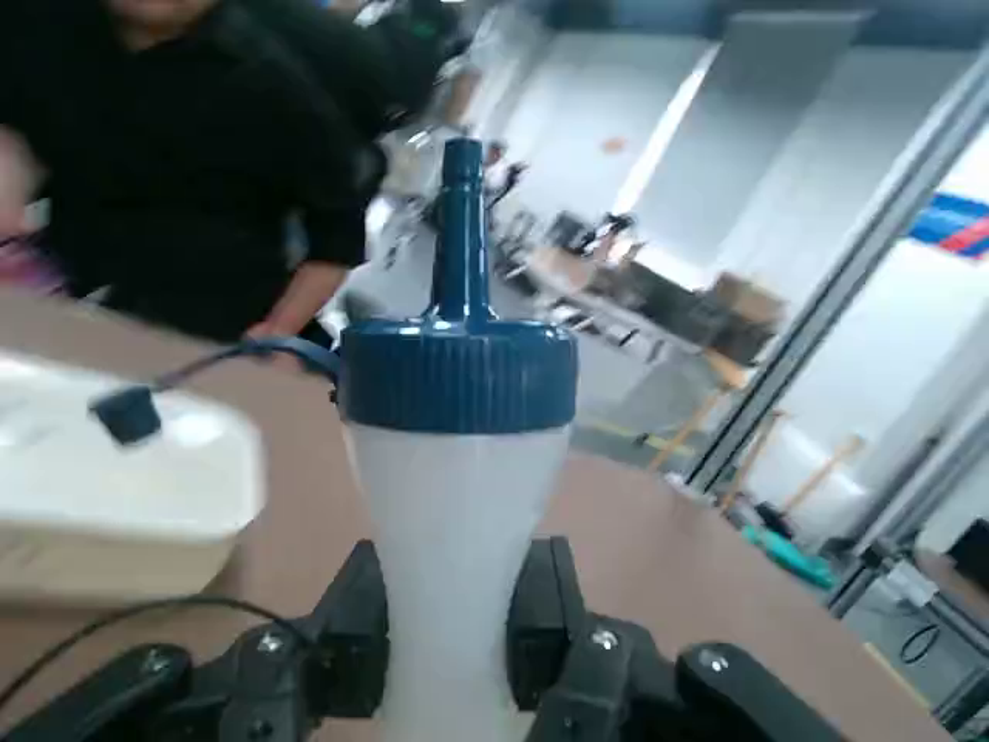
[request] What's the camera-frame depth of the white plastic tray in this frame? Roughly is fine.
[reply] 26cm
